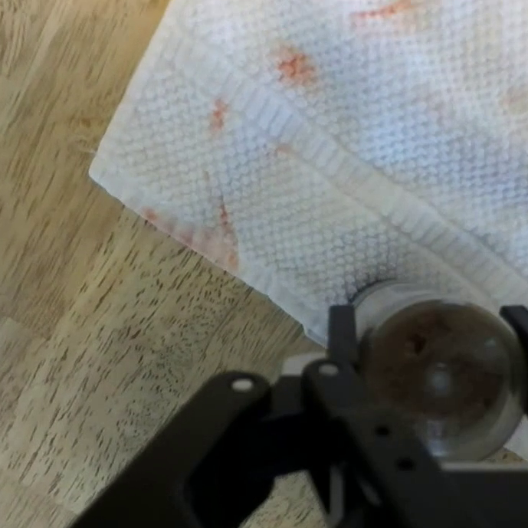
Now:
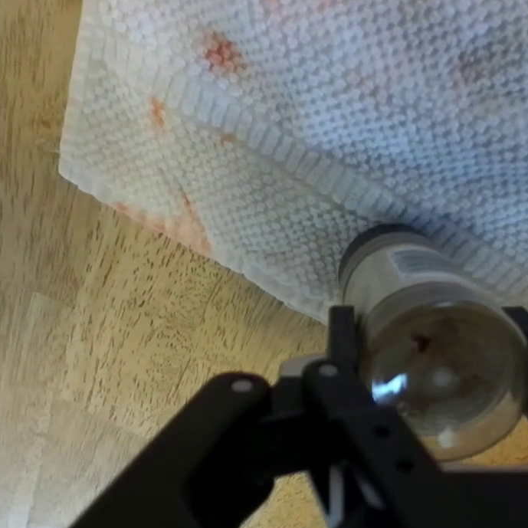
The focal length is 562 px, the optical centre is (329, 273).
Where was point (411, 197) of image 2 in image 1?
[454, 217]
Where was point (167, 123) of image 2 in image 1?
[227, 126]
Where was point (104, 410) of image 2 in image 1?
[45, 480]
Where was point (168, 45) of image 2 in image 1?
[245, 51]
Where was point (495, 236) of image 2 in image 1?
[525, 262]
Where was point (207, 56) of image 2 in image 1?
[280, 66]
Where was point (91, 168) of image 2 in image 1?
[129, 168]
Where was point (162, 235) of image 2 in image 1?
[185, 250]
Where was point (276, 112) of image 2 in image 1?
[336, 125]
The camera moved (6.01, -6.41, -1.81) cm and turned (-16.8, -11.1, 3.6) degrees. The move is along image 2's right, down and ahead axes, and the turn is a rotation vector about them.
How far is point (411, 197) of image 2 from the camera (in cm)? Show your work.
Same point in image 1: (454, 217)
Lens distortion: small
Corrected for the turn = (454, 217) rotated by (16.8, 11.1, -3.6) degrees = (582, 16)
Disparity in y = 16 - 197 = -181 px
Pixels from centre = 16 - 273 = -257 px
Depth = (focal length * move down - pixels from centre * move ahead) / disparity = (562 * (-6.41) - (-257) * (-1.81)) / (-181) = (-3602.42 - 465.17) / (-181) = -4067.59 / (-181) = 22.5 cm
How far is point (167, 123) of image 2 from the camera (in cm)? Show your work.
Same point in image 1: (227, 126)
Lens distortion: small
Corrected for the turn = (227, 126) rotated by (16.8, 11.1, -3.6) degrees = (316, -62)
Disparity in y = -62 - 123 = -185 px
Pixels from centre = -62 - 273 = -335 px
Depth = (focal length * move down - pixels from centre * move ahead) / disparity = (562 * (-6.41) - (-335) * (-1.81)) / (-185) = (-3602.42 - 606.35) / (-185) = -4208.77 / (-185) = 22.8 cm
